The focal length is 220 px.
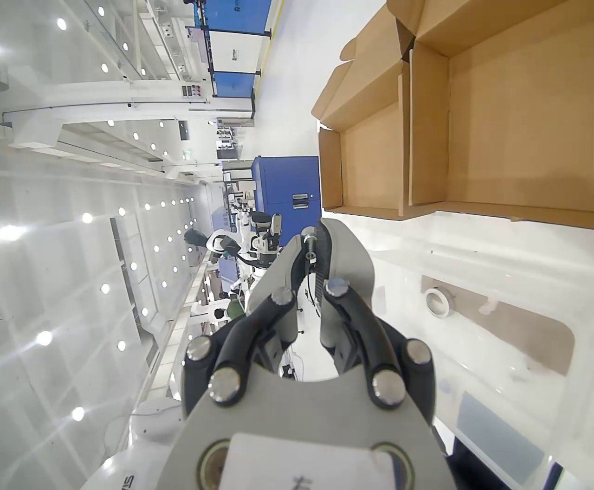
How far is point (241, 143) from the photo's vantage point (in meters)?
6.229

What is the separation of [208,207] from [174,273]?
207.1 centimetres

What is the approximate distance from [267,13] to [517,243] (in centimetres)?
480.5

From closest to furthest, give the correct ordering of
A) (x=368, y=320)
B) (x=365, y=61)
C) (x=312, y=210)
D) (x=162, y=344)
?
(x=368, y=320)
(x=365, y=61)
(x=312, y=210)
(x=162, y=344)

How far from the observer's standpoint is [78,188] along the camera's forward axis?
126.95 inches

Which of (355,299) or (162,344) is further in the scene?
(162,344)

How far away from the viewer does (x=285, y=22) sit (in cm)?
298.0

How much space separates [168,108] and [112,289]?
335.1 cm

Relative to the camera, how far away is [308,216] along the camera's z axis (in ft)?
5.053

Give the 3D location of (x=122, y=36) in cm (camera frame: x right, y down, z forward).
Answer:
(-340.9, -353.5, 356.7)

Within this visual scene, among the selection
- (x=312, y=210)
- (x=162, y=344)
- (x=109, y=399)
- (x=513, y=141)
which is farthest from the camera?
(x=162, y=344)

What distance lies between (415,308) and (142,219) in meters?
5.987

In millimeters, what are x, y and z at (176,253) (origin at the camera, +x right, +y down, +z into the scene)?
(-3734, 608, 6099)

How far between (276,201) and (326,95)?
3.095 feet

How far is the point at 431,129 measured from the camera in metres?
0.308

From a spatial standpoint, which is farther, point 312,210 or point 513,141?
point 312,210

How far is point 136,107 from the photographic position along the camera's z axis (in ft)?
11.349

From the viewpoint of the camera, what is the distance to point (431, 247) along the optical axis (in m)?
0.378

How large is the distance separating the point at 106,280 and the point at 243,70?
186.87 inches

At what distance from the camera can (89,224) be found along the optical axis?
336.7 centimetres

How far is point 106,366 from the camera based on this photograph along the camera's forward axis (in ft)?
10.249

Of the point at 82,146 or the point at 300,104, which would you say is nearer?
the point at 300,104

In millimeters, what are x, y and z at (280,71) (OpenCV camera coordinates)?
(-434, -2517, 3399)
